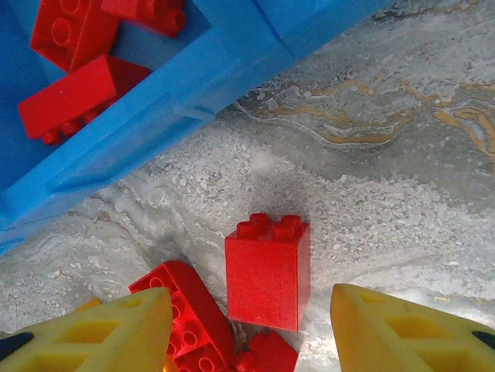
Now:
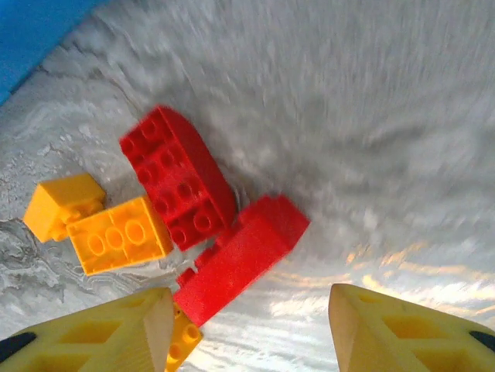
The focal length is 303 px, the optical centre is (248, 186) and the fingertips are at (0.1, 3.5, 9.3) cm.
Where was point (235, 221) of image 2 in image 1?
[235, 369]
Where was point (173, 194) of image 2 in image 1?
[179, 336]
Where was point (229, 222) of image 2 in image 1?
[229, 359]
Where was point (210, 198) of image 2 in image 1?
[212, 342]
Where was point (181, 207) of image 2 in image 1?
[187, 348]
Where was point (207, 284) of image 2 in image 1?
out of view
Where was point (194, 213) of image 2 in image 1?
[199, 357]
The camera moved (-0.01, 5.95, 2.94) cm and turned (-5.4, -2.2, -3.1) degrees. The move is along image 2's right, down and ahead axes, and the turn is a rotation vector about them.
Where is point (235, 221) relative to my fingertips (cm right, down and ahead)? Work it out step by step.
In image 1: (235, 369)
Lens distortion: small
With the camera's turn undone = (235, 369) rotated by (5.4, 2.2, 3.1) degrees = (238, 331)
Parallax in y = 331 - 221 = 110 px
Pixels from centre = 331 - 186 = 145 px
Depth = (focal length * move down - pixels from centre * move ahead) / parallax = (303 * 5.95 - 145 * 2.94) / 110 = (1802.85 - 426.3) / 110 = 1376.55 / 110 = 12.5 cm
Right of the camera = (x - centre x) * depth / focal length = (235 - 248) * 12.5 / 303 = -0.5 cm
Down from the camera = (y - centre y) * depth / focal length = (221 - 186) * 12.5 / 303 = 1.4 cm
Offset = (right, down, depth) - fingertips = (-0.5, 1.4, 12.5) - (0.1, 3.5, 9.3) = (-0.6, -2.1, 3.2) cm
Between the fingers? no
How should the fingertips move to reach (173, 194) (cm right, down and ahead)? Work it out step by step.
In image 1: (179, 336)
Lens distortion: small
With the camera's turn undone = (179, 336) rotated by (5.4, 2.2, 3.1) degrees = (187, 298)
Parallax in y = 298 - 194 = 104 px
Pixels from centre = 298 - 186 = 112 px
Depth = (focal length * move down - pixels from centre * move ahead) / parallax = (303 * 5.95 - 112 * 2.94) / 104 = (1802.85 - 329.28) / 104 = 1473.57 / 104 = 14.2 cm
Right of the camera = (x - centre x) * depth / focal length = (173 - 248) * 14.2 / 303 = -3.5 cm
Down from the camera = (y - centre y) * depth / focal length = (194 - 186) * 14.2 / 303 = 0.4 cm
Offset = (right, down, depth) - fingertips = (-3.5, 0.4, 14.2) - (0.1, 3.5, 9.3) = (-3.6, -3.1, 4.9) cm
Between the fingers? no
